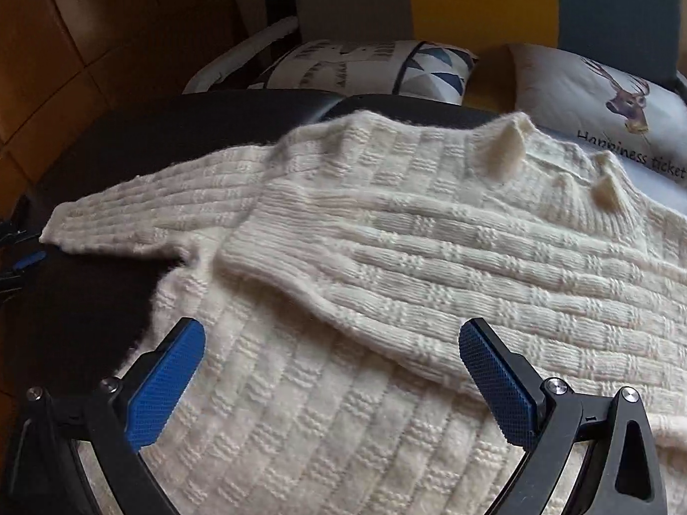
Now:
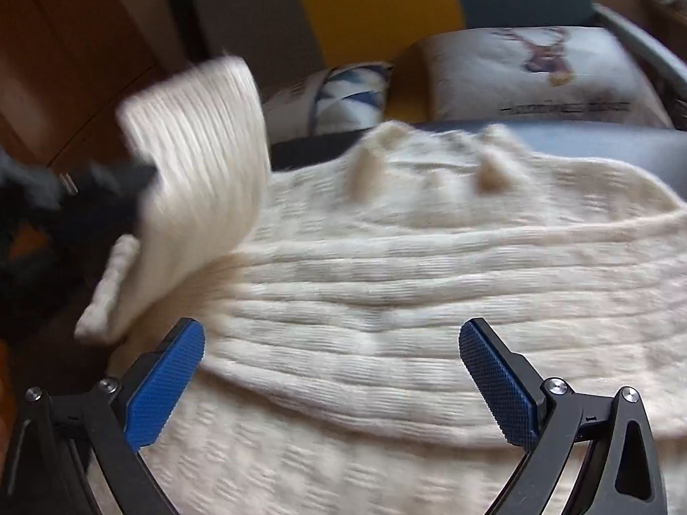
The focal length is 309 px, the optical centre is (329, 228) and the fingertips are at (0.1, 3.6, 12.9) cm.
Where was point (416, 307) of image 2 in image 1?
[553, 292]
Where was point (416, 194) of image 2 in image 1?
[545, 189]
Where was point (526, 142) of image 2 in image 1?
[628, 177]
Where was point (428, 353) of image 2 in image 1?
[564, 336]
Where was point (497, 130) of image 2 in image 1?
[611, 157]
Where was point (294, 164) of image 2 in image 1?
[415, 120]
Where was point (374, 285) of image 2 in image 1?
[518, 261]
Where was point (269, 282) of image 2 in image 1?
[402, 232]
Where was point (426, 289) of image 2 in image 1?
[564, 277]
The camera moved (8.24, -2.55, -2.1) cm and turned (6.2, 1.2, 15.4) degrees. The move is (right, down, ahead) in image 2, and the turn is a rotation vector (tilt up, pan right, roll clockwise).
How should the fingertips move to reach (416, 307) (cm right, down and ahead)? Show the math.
In image 1: (553, 292)
Lens distortion: too large to triangulate
Depth by eye ≈ 15.4 cm
Right of the camera ≈ 4.6 cm
Down from the camera ≈ 4.2 cm
Offset = (right, down, depth) − fingertips = (4.6, 4.2, 15.4) − (0.1, 3.6, 12.9) = (4.5, 0.6, 2.5) cm
Would the fingertips close on that exact spot? no
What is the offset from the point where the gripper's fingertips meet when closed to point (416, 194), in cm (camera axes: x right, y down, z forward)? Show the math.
In image 1: (545, 189)
Lens distortion: too large to triangulate
Depth by eye ≈ 21.3 cm
Right of the camera ≈ 6.2 cm
Down from the camera ≈ -2.4 cm
Offset = (right, down, depth) − fingertips = (6.2, -2.4, 21.3) − (0.1, 3.6, 12.9) = (6.1, -6.0, 8.4) cm
Would the fingertips close on that exact spot? no
